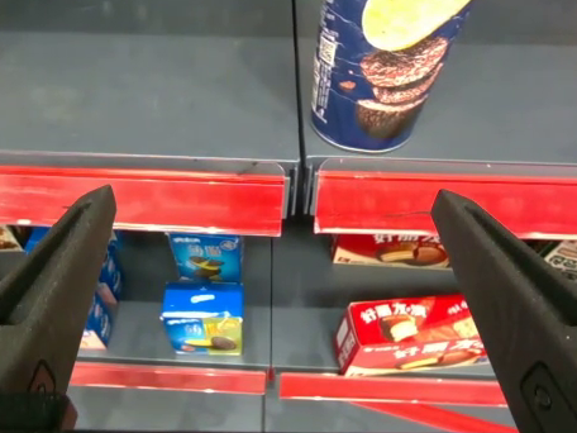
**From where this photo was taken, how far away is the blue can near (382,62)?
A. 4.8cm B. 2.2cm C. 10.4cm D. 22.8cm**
D.

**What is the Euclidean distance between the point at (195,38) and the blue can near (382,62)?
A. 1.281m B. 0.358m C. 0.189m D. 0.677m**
C.

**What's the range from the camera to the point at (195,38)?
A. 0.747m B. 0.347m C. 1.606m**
B.

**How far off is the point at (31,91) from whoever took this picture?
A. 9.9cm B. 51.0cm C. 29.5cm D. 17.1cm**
C.

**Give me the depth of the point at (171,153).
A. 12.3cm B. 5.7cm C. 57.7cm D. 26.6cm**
D.

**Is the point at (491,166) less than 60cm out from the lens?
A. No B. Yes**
B.

